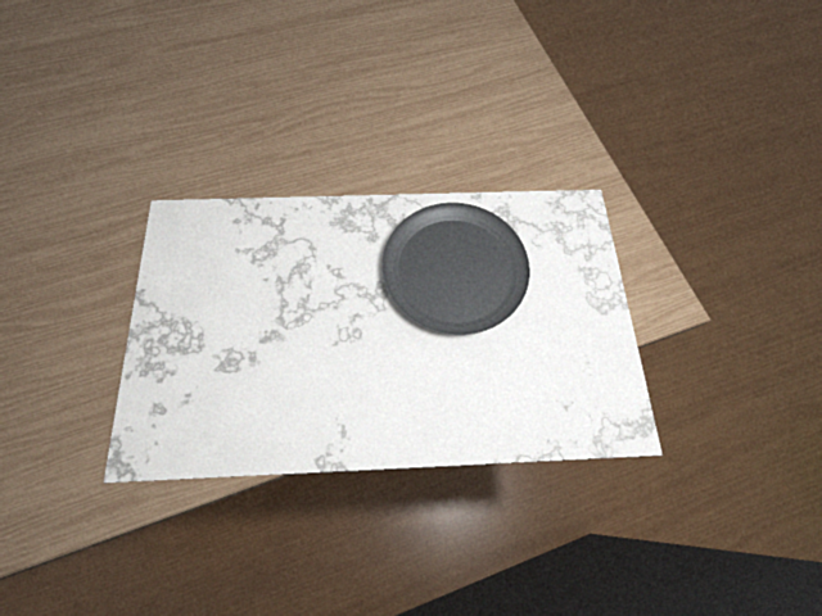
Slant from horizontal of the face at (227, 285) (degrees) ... 0
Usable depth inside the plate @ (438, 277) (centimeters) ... 1.3
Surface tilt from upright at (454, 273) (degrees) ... 90
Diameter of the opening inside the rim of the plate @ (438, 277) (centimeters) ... 19.9
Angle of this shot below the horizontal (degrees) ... 68
